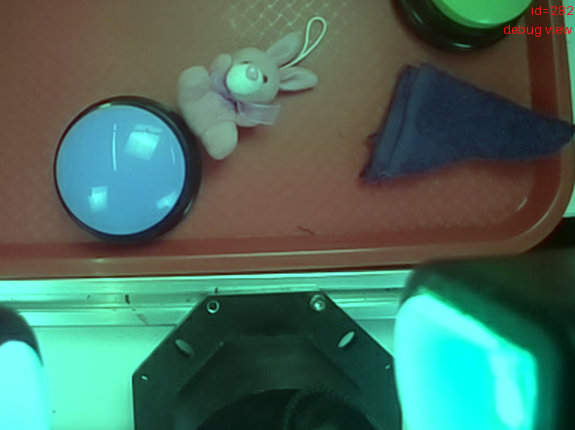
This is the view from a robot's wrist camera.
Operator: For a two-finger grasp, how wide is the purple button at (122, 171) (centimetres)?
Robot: 8.5 cm
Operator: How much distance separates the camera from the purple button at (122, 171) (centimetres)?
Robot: 27.1 cm
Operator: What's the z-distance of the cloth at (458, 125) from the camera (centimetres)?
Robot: 28.1 cm
